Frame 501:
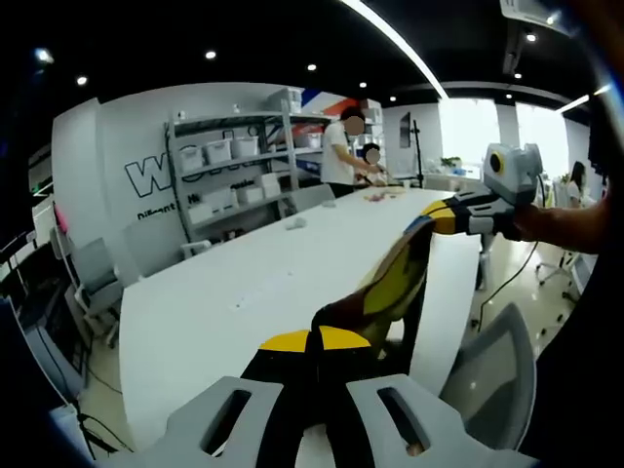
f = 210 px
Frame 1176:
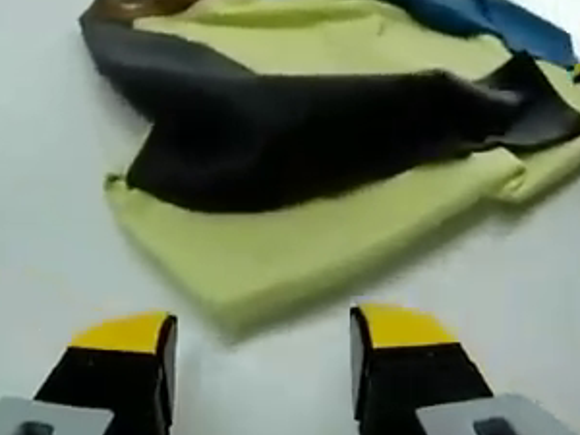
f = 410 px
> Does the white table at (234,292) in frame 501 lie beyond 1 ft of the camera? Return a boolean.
True
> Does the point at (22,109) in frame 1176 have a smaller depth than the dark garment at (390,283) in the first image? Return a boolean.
False
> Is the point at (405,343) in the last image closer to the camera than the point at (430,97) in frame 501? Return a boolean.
True
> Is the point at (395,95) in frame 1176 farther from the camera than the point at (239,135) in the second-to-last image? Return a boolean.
False
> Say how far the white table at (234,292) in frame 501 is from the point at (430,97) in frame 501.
Approximately 20.7 ft
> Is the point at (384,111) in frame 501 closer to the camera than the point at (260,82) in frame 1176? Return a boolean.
False
